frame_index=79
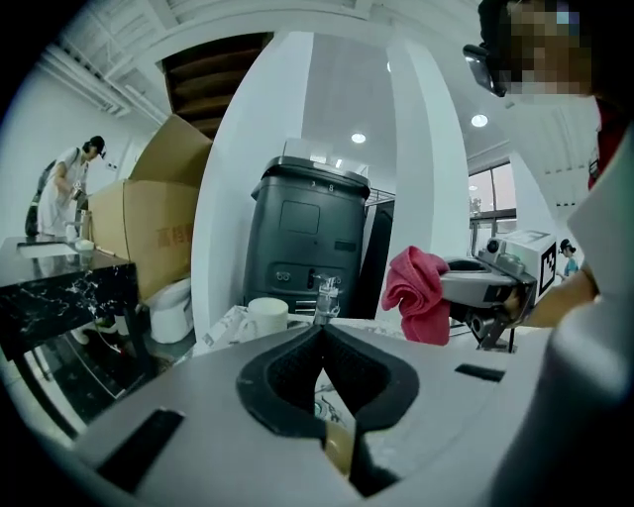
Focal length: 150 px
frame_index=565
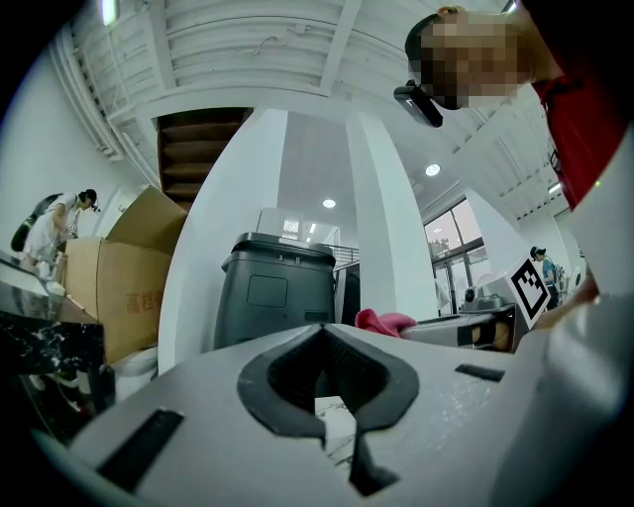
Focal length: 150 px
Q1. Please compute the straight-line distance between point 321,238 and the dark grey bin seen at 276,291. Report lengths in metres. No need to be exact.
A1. 3.91

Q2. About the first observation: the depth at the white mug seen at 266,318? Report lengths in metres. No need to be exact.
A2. 0.26

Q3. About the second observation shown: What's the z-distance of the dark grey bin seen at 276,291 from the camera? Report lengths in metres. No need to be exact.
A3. 0.60

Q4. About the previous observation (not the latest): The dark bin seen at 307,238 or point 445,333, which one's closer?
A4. point 445,333

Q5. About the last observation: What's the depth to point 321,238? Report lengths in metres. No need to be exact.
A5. 4.46

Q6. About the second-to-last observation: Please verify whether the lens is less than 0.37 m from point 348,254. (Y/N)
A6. N

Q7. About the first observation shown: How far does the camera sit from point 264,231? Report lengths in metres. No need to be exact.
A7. 0.58

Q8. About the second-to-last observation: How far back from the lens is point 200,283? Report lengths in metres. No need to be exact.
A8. 0.55

